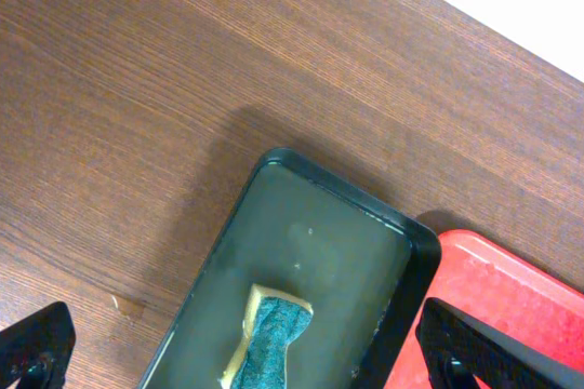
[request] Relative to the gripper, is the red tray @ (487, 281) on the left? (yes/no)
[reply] No
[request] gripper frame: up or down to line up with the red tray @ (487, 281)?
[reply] Down
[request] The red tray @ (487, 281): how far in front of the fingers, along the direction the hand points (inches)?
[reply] Approx. 8 in
